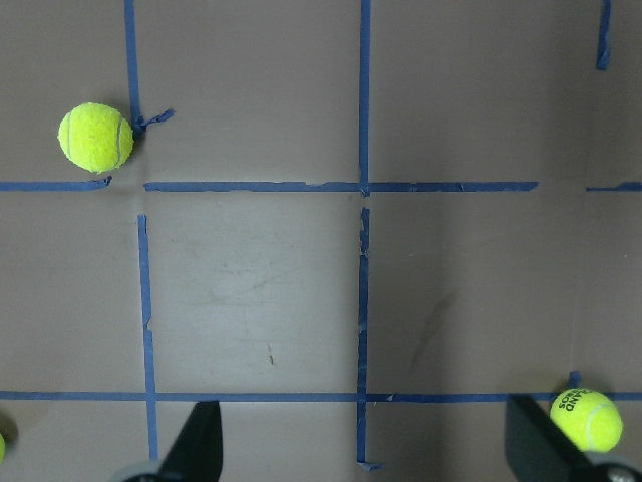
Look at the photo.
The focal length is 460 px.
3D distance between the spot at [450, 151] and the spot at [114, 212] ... 0.37 m
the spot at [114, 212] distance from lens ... 0.50 m
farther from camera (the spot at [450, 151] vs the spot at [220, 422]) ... the spot at [450, 151]
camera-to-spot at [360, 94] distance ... 0.48 m
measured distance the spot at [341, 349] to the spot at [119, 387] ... 0.26 m
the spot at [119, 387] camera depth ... 0.53 m
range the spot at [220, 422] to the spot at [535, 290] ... 0.45 m
